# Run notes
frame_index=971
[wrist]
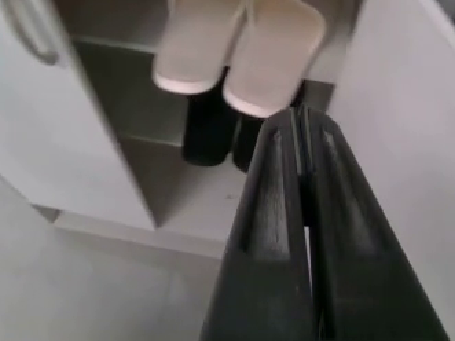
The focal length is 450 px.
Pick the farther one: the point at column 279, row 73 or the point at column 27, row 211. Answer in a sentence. The point at column 27, row 211, it's more distant.
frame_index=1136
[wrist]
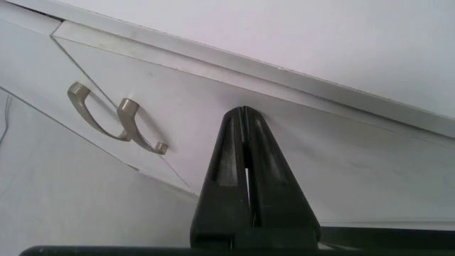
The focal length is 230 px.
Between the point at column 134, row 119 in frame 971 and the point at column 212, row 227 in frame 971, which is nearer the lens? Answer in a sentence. The closer one is the point at column 134, row 119 in frame 971.
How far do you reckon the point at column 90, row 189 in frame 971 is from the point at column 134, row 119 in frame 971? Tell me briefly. Just about 16.7 cm.
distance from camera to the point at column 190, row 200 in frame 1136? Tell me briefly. Roughly 99.1 cm.
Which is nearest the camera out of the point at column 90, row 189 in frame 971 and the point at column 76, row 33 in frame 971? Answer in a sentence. I'd say the point at column 76, row 33 in frame 971.
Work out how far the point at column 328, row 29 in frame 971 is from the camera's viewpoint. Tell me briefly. 53.9 cm from the camera.
